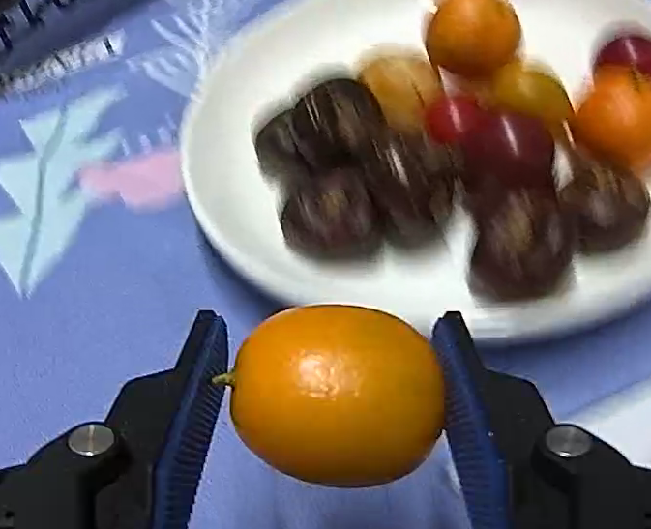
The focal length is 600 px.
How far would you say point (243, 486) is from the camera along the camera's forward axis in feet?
0.638

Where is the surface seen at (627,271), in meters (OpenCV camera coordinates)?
(0.108, 0.005, 0.195)

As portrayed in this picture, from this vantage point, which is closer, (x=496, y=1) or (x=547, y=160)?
(x=547, y=160)

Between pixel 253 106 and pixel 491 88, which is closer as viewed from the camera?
pixel 491 88

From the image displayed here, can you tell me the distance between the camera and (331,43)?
0.321 meters

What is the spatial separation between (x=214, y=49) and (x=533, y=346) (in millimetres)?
290

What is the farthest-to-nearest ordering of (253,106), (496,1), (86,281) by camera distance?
1. (253,106)
2. (86,281)
3. (496,1)

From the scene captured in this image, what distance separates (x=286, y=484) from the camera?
0.192m

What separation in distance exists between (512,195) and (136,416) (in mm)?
154

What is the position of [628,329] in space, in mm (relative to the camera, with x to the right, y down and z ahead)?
(110, 27, 197)

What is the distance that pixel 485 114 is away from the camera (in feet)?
0.710

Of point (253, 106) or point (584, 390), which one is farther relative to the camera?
point (253, 106)

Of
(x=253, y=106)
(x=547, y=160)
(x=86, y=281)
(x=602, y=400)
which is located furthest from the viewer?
(x=253, y=106)

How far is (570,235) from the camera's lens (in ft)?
0.615

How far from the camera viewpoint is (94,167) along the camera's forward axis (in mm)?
322

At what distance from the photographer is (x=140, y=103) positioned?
1.161 feet

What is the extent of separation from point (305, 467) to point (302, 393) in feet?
0.046

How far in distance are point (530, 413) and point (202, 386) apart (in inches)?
2.18

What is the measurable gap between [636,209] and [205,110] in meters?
0.197

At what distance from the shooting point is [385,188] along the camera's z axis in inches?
8.36

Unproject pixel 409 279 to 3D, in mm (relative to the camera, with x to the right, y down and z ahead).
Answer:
(32, 6, 224)

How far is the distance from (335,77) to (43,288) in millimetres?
175

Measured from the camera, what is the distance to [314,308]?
11.0 cm
